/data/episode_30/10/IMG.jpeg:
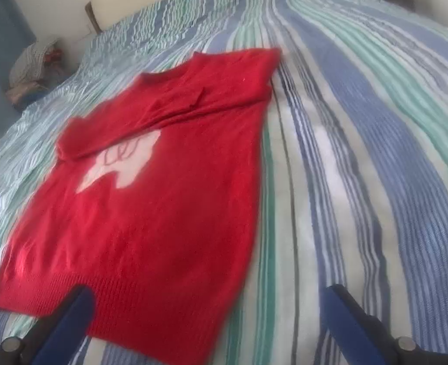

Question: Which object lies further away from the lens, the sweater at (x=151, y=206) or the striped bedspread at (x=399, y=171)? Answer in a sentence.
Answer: Seen from the camera, of the sweater at (x=151, y=206) and the striped bedspread at (x=399, y=171) the further one is the sweater.

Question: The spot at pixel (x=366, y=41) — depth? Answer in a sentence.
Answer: Looking through the camera, the spot at pixel (x=366, y=41) is about 35.8 centimetres away.

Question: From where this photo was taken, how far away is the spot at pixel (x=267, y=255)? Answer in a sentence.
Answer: Along the camera's viewing axis, the spot at pixel (x=267, y=255) is 16.8 centimetres out.

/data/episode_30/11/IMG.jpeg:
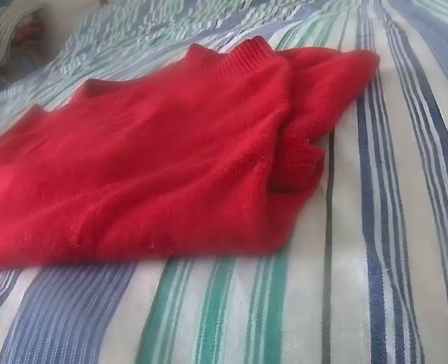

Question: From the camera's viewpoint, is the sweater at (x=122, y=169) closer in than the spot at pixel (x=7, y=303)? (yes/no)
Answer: No

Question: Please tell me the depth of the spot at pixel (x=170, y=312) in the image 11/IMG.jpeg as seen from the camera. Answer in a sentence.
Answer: The distance from the camera to the spot at pixel (x=170, y=312) in the image 11/IMG.jpeg is 12.2 centimetres.

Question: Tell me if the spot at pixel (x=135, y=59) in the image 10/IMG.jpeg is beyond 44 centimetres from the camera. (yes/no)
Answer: Yes

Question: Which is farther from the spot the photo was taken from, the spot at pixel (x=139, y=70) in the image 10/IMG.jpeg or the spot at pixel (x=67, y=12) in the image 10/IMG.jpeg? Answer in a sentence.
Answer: Comparing the spot at pixel (x=67, y=12) in the image 10/IMG.jpeg and the spot at pixel (x=139, y=70) in the image 10/IMG.jpeg, the more distant object is the spot at pixel (x=67, y=12) in the image 10/IMG.jpeg.

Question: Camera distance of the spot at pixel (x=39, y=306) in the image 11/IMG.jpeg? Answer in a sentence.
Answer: The estimated depth of the spot at pixel (x=39, y=306) in the image 11/IMG.jpeg from the camera is 14.7 centimetres.

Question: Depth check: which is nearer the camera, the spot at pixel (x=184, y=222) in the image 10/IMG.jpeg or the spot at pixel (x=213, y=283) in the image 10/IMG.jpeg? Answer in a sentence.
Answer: Looking at the spot at pixel (x=184, y=222) in the image 10/IMG.jpeg and the spot at pixel (x=213, y=283) in the image 10/IMG.jpeg, what sits nearer the lens is the spot at pixel (x=213, y=283) in the image 10/IMG.jpeg.

